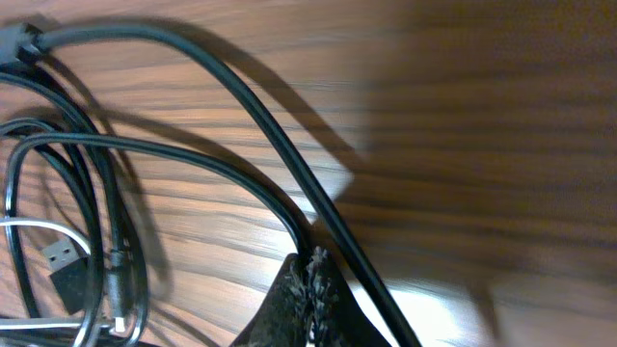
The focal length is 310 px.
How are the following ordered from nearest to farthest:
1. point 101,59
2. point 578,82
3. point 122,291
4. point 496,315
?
point 578,82 → point 496,315 → point 101,59 → point 122,291

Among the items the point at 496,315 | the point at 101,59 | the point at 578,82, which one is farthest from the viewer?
the point at 101,59

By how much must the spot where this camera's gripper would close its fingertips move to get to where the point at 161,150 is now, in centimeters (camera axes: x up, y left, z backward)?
(4.2, 4.6, -0.5)

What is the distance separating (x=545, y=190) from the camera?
6.6 centimetres

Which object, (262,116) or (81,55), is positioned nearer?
(262,116)

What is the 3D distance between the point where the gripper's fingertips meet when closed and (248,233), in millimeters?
25

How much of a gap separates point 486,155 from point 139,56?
100 millimetres

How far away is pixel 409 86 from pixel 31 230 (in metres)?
0.188

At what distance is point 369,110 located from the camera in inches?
2.94

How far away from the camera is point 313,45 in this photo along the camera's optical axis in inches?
2.95

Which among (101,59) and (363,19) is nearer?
(363,19)

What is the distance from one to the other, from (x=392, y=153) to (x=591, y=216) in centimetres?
4.2

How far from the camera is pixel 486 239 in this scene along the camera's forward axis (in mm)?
73

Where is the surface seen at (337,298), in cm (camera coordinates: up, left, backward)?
(-2.8, -0.7, -6.9)

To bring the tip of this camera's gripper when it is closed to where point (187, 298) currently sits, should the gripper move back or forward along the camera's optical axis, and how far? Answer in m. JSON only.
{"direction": "forward", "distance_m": 0.029}

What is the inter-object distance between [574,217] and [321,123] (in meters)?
0.059

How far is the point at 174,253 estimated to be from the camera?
0.118 meters

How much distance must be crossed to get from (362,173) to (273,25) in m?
0.043

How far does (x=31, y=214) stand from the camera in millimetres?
151

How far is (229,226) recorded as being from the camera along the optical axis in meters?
0.103

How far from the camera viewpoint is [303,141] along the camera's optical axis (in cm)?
8.4

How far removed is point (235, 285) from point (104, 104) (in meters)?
0.078

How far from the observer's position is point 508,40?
0.060 metres

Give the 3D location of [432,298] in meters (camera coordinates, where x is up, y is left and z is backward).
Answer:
(-0.034, -0.034, -0.084)

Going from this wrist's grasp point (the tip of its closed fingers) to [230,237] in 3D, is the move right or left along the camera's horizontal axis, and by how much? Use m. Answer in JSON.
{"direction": "left", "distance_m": 0.025}

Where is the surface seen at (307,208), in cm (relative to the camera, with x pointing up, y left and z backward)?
(-1.0, 0.0, -8.8)
